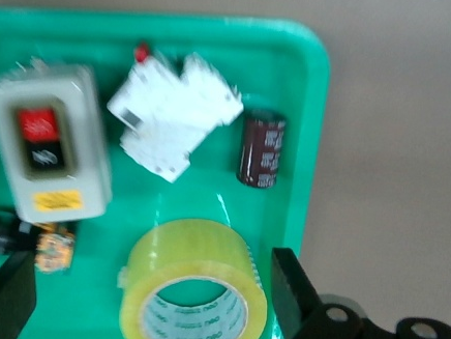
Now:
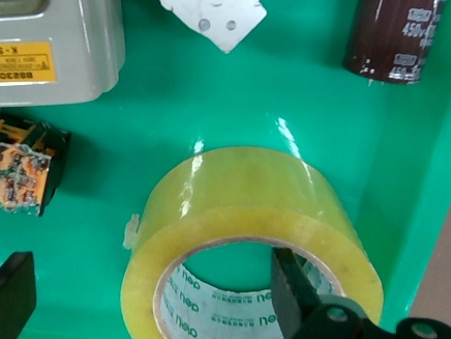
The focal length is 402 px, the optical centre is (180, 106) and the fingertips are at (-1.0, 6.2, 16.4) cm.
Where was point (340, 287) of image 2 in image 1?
[243, 299]
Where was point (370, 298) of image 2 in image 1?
[260, 303]
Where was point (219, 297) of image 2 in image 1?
[179, 311]
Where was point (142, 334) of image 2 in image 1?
out of view
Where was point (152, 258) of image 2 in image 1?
[137, 294]
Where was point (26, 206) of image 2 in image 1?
[58, 270]
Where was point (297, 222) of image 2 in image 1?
[216, 266]
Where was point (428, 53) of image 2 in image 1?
[277, 170]
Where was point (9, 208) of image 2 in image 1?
[47, 272]
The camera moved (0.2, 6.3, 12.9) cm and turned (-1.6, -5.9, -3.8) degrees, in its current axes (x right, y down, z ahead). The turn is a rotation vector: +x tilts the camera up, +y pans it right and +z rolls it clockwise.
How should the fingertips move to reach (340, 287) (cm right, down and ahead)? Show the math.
In image 1: (243, 299)
Lens distortion: small
Without the rotation = (243, 299) rotated by (1.6, 5.9, 3.8) degrees = (272, 294)
Disparity in x = 272 − 340 = -68 px
Pixels from centre = 272 − 180 = 92 px
Depth = (focal length × move right − pixels from centre × move ahead) / disparity = (402 × 0.2 − 92 × 12.9) / (-68) = (80.4 − 1186.8) / (-68) = -1106.4 / (-68) = 16.3 cm
Right of the camera = (x − centre x) × depth / focal length = (340 − 180) × 16.3 / 402 = 6.5 cm
Down from the camera = (y − centre y) × depth / focal length = (287 − 106) × 16.3 / 402 = 7.3 cm
Offset = (right, down, depth) − fingertips = (6.5, 7.3, 16.3) − (-1.0, 6.2, 16.4) = (7.5, 1.1, -0.1) cm
Between the fingers? no
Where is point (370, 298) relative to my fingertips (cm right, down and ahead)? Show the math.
In image 1: (260, 303)
Lens distortion: small
Without the rotation = (260, 303) rotated by (1.6, 5.9, 3.8) degrees = (289, 300)
Disparity in x = 289 − 370 = -81 px
Pixels from centre = 289 − 180 = 109 px
Depth = (focal length × move right − pixels from centre × move ahead) / disparity = (402 × 0.2 − 109 × 12.9) / (-81) = (80.4 − 1406.1) / (-81) = -1325.7 / (-81) = 16.4 cm
Right of the camera ≈ 7.9 cm
Down from the camera ≈ 7.9 cm
Offset = (right, down, depth) − fingertips = (7.9, 7.9, 16.4) − (-1.0, 6.2, 16.4) = (8.9, 1.7, 0.0) cm
Between the fingers? no
